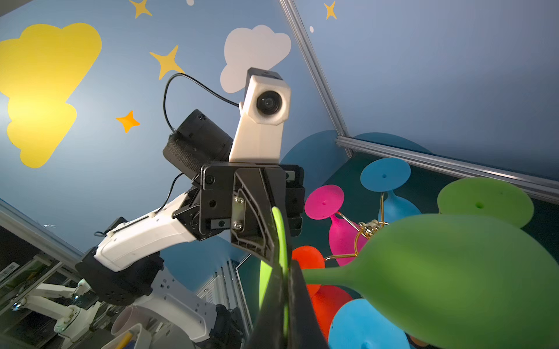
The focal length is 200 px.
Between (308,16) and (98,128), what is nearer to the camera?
(98,128)

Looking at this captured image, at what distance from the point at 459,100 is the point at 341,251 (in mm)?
433

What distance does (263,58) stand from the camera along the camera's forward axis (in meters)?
0.73

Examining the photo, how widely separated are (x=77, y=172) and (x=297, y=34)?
838 millimetres

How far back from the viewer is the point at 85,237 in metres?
0.63

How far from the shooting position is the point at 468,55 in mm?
397

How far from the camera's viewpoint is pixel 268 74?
6.42 inches

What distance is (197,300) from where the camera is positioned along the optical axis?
0.46m

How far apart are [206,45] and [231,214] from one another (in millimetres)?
648

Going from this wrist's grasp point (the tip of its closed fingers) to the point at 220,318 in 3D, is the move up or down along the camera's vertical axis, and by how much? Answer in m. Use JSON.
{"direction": "down", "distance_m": 0.326}

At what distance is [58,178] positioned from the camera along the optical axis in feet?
1.88

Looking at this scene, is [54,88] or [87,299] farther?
[87,299]

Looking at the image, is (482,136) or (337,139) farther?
(337,139)

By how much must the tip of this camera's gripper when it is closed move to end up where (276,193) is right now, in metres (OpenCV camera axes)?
(-0.003, -0.027, 0.054)

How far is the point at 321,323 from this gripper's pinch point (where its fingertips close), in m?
0.27

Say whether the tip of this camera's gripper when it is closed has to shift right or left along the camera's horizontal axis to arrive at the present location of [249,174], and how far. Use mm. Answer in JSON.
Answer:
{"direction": "left", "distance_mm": 25}

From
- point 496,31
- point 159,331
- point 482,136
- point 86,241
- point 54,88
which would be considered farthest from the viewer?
point 159,331

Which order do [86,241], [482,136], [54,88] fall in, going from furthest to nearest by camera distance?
[86,241] → [54,88] → [482,136]

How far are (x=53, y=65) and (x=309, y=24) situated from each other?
2.489ft

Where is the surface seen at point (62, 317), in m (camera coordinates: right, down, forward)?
(-1.092, 0.739, 0.984)

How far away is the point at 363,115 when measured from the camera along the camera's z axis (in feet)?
2.50

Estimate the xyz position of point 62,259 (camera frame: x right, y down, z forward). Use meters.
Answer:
(-0.668, 0.286, 0.601)

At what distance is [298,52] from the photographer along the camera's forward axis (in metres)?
0.78

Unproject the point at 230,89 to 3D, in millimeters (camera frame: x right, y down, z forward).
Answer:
(-183, -239, 706)

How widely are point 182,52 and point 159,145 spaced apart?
0.29 metres

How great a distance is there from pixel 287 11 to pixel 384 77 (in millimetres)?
412

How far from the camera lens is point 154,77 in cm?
61.1
